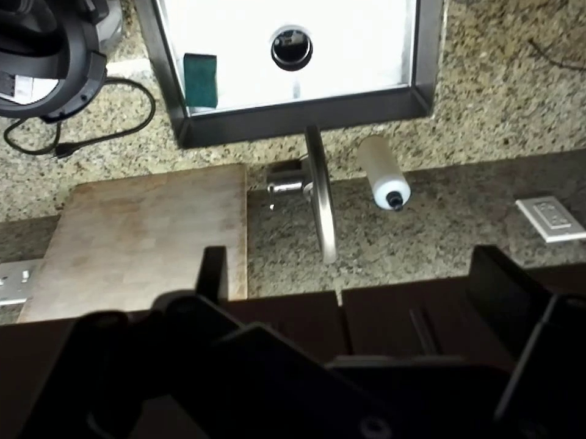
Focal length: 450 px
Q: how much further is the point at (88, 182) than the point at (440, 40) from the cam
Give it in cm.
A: 13.6 centimeters.
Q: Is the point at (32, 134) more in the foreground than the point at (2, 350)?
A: No.
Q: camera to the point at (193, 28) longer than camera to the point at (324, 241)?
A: Yes.
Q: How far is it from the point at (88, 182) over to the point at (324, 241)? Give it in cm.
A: 60.0 centimeters.
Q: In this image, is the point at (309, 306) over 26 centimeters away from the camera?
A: Yes.
